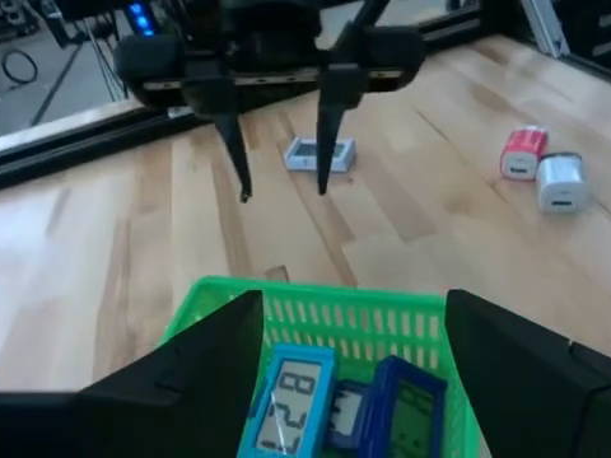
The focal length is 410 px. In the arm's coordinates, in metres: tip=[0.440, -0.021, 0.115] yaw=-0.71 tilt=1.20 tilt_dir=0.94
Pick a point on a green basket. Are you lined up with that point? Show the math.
Green basket: pixel (374, 325)
Spot straight below the gripper: (391, 450)
Gap right in the picture ≈ -0.001 m
Gap up in the picture ≈ 0.055 m
Picture right, in the arm's axes = (cos(yaw), sin(yaw)) = (cos(-0.71), sin(-0.71)) = (0.758, -0.652)
Picture up, in the arm's axes = (-sin(yaw), cos(yaw)) = (0.652, 0.758)
Move = gap right × picture right + gap up × picture up = -0.001 × (0.758, -0.652) + 0.055 × (0.652, 0.758) = (0.035, 0.042) m
New position = tip + move = (0.440, -0.021) + (0.035, 0.042) = (0.475, 0.021) m
Length of the move = √(0.035² + 0.042²) = 0.055 m
Lined up (within 0.02 m)? 0.055 ≥ 0.02, so no
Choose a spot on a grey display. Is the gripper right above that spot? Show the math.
Grey display: pixel (293, 393)
Spot straight below the gripper: (391, 450)
Gap right in the picture ≈ -0.044 m
Gap up in the picture ≈ 0.028 m
Picture right, in the arm's axes = (cos(yaw), sin(yaw)) = (cos(-0.71), sin(-0.71)) = (0.758, -0.652)
Picture up, in the arm's axes = (-sin(yaw), cos(yaw)) = (0.652, 0.758)
Move = gap right × picture right + gap up × picture up = -0.044 × (0.758, -0.652) + 0.028 × (0.652, 0.758) = (-0.015, 0.050) m
New position = tip + move = (0.440, -0.021) + (-0.015, 0.050) = (0.425, 0.029) m
Length of the move = √((-0.015)² + 0.050²) = 0.052 m
Lined up (within 0.02 m)? 0.052 ≥ 0.02, so no
